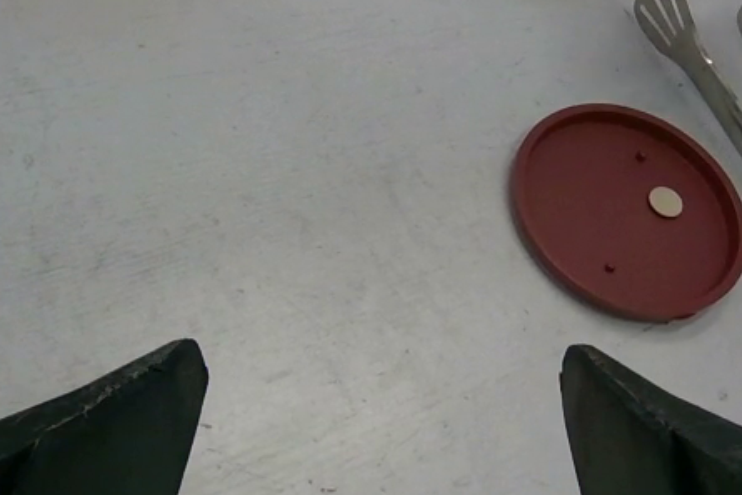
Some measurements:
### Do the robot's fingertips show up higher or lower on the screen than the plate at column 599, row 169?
lower

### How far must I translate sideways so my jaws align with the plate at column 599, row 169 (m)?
0.122 to the right

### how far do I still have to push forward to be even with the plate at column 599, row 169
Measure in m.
0.223

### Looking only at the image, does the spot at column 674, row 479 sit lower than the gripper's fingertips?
yes

